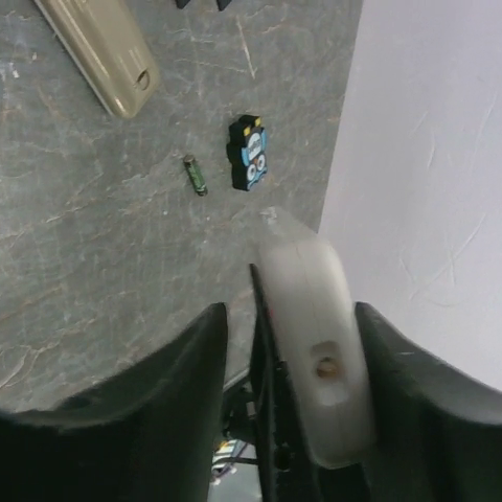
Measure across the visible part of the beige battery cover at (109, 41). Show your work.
Real size ≈ 4.4 cm
Endpoints: (76, 63), (136, 24)
Size in pixels = √((136 - 76)² + (63 - 24)²) = 72 px
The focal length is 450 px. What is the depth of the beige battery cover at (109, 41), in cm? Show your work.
Depth = focal length · real size / size in pixels = 450 · 4.4 / 72 = 27.5 cm
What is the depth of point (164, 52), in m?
0.341
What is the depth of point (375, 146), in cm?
81.4
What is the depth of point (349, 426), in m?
0.097
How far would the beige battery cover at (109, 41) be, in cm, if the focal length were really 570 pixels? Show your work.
Depth = focal length · real size / size in pixels = 570 · 4.4 / 72 = 34.8 cm
